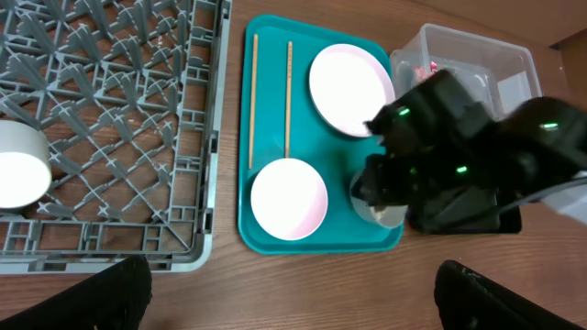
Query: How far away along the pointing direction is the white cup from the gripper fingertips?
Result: Approximately 17.6 cm
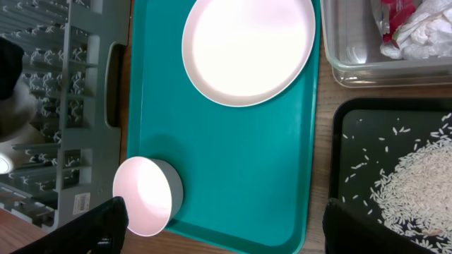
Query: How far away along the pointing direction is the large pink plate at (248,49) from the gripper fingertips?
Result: Approximately 26.1 cm
